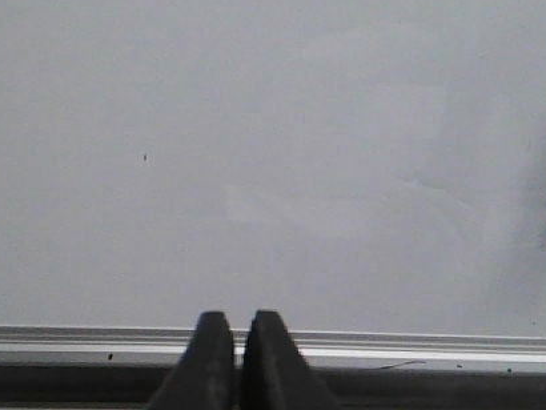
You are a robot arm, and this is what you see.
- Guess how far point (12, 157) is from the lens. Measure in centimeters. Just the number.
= 26.4
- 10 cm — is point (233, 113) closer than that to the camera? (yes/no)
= No
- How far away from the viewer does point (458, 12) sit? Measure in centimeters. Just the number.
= 25.7
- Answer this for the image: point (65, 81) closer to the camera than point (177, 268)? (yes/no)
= Yes
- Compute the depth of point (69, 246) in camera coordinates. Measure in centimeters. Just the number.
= 28.2
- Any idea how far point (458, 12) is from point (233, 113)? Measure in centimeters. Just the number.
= 9.6
